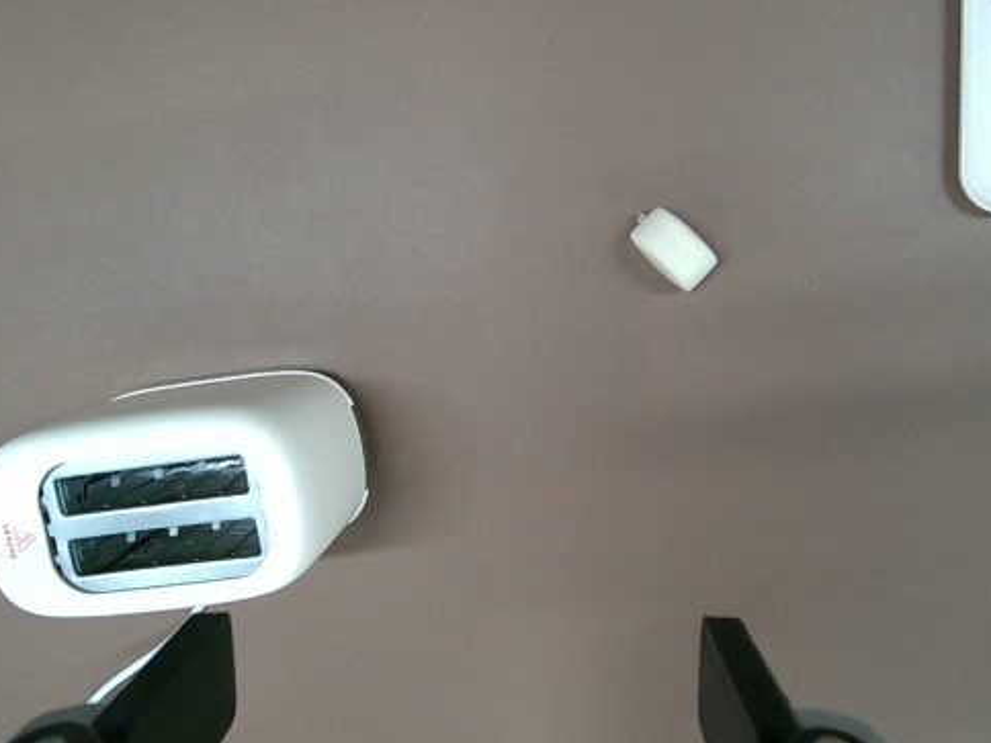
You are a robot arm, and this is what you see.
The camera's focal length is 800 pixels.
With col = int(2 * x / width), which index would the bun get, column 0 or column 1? Column 1
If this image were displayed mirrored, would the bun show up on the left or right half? Left
